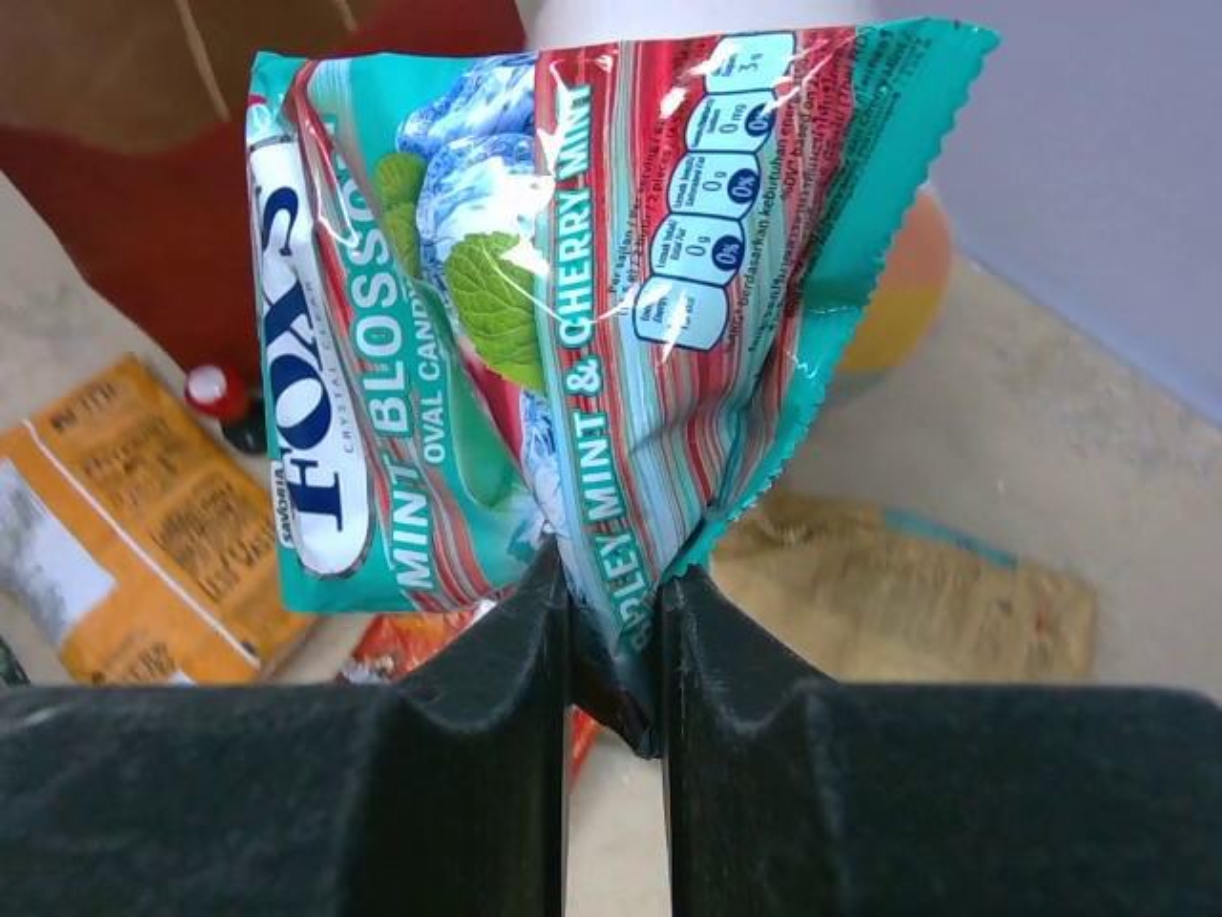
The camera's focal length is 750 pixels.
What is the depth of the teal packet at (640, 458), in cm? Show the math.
True span ≈ 10.5 cm
Edges: (619, 43), (656, 749)
Apparent span = √((656 − 619)² + (749 − 43)²) = 707 px
Depth = focal length × true span / apparent span = 750 × 10.5 / 707 = 11.1 cm
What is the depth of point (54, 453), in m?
0.52
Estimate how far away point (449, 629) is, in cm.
46.8
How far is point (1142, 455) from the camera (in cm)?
52.2
